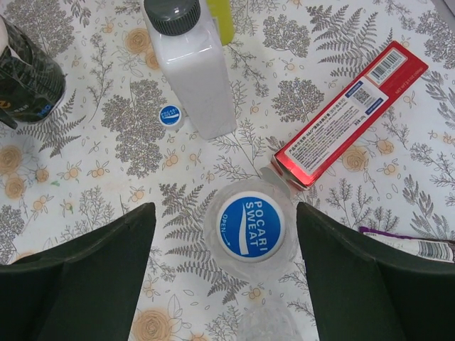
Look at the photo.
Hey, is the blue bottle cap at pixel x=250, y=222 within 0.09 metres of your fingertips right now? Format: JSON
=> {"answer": true}
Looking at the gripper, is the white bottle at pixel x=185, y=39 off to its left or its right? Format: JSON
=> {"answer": "left"}
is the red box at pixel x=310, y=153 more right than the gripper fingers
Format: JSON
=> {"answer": true}
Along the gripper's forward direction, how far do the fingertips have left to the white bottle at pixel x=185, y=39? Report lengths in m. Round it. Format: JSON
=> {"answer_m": 0.11}
